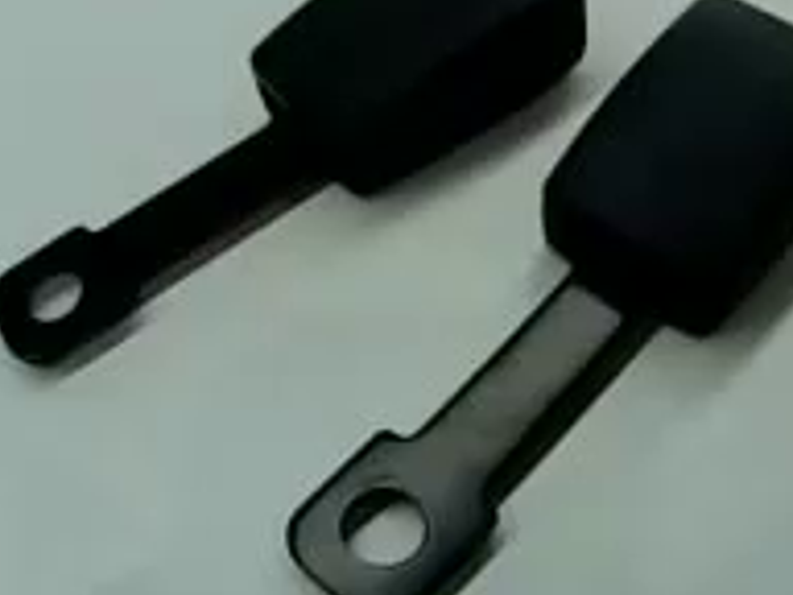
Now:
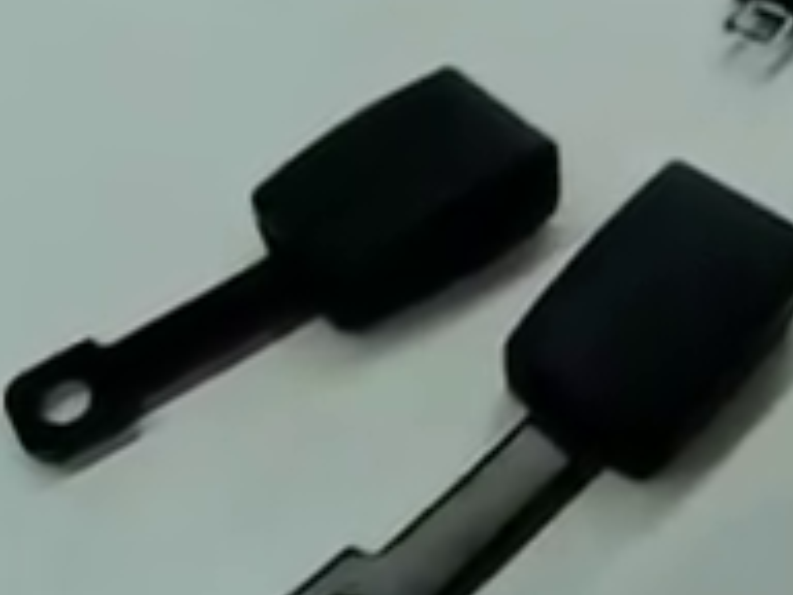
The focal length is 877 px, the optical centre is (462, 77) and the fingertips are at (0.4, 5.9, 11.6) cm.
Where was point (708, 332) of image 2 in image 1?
[764, 168]
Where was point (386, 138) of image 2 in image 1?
out of view
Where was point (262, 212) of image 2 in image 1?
[262, 75]
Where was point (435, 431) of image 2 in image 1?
[470, 292]
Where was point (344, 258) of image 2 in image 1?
[355, 118]
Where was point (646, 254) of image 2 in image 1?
[689, 86]
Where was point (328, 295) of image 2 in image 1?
[339, 160]
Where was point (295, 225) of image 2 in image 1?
[299, 87]
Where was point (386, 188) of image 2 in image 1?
[396, 40]
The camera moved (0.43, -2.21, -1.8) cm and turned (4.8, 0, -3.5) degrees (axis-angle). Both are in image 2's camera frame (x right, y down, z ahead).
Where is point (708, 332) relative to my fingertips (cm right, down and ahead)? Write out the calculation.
Same point in image 1: (764, 168)
Lens distortion: too large to triangulate
Estimated depth ≈ 18.7 cm
Right of the camera ≈ 5.6 cm
Down from the camera ≈ 5.8 cm
From the fingertips = (right, down, depth) - fingertips = (5.6, 5.8, 18.7) - (0.4, 5.9, 11.6) = (5.2, -0.1, 7.1) cm
Would the fingertips close on that exact spot? no
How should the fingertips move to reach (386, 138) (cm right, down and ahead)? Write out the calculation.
Same point in image 1: out of view, so can't triangulate
Estimated depth ≈ 23.5 cm
Right of the camera = (x - centre x) * depth / focal length = (386 - 462) * 23.5 / 877 = -2.0 cm
Down from the camera = (y - centre y) * depth / focal length = (138 - 77) * 23.5 / 877 = 1.6 cm
From the fingertips = (right, down, depth) - fingertips = (-2.0, 1.6, 23.5) - (0.4, 5.9, 11.6) = (-2.4, -4.3, 11.9) cm
Would the fingertips close on that exact spot? no
